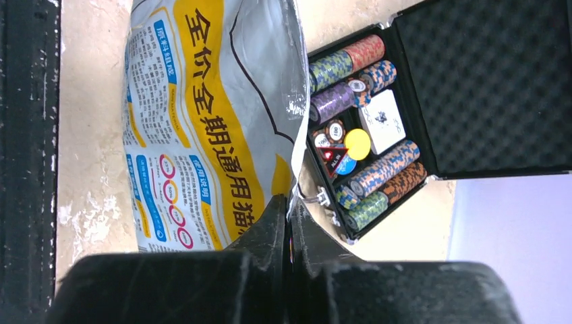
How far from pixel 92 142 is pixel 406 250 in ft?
1.849

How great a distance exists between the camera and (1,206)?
0.977ft

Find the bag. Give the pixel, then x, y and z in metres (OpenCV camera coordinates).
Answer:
(203, 101), at (-0.046, -0.033, 0.152)

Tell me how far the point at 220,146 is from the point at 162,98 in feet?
0.173

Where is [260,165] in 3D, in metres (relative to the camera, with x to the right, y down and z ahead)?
(-0.016, 0.000, 0.146)

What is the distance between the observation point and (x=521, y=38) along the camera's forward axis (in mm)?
378

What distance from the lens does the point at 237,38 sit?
0.125m

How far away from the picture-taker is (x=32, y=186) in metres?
0.308

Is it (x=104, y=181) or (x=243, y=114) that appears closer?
(x=243, y=114)

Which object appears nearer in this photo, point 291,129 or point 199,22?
point 291,129

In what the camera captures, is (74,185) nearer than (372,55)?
Yes

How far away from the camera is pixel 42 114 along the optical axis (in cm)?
30.6

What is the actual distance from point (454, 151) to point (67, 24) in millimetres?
573

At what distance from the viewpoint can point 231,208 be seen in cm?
17.5

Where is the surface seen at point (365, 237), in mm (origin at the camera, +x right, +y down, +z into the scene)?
(136, 132, 537)

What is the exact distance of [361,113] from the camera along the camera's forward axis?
46.9 cm

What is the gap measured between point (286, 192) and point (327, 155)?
1.074 ft

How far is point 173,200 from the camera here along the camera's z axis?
0.208m
